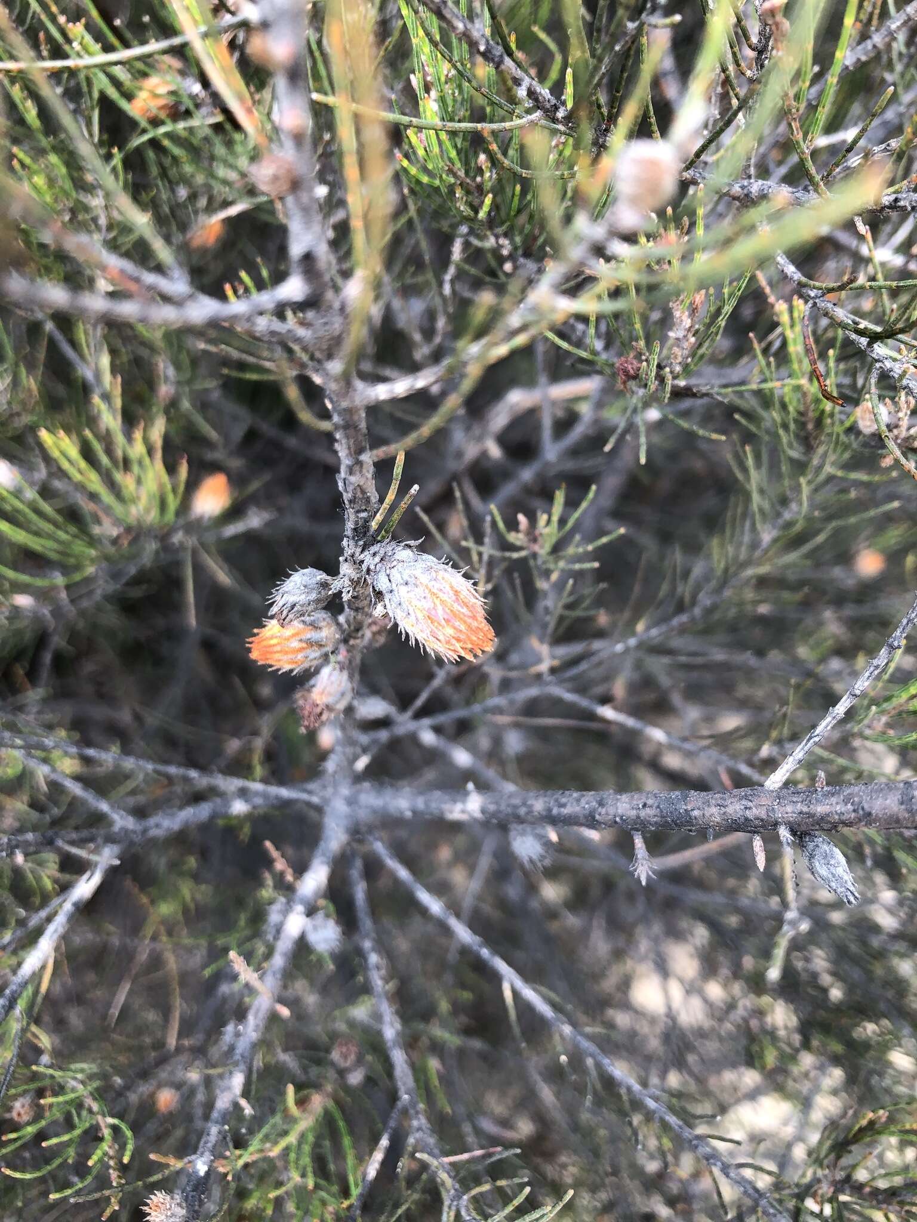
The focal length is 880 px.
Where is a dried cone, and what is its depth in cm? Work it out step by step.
Position in the image: (429, 600)
Endpoints: (369, 548), (487, 651)
Apparent size = √((487 - 369)² + (651 - 548)²) = 157 px
Real size ≈ 2.5 cm
Distance = focal length · real size / apparent size = 880 · 2.5 / 157 = 14.0 cm
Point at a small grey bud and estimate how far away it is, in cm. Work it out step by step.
Position in the image: (828, 866)
Endpoints: (802, 832), (856, 902)
Apparent size = √((856 - 802)² + (902 - 832)²) = 88 px
Real size ≈ 1.3 cm
Distance = focal length · real size / apparent size = 880 · 1.3 / 88 = 13.0 cm
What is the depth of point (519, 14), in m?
0.19
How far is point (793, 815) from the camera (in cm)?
13.6
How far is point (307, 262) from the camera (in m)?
0.10
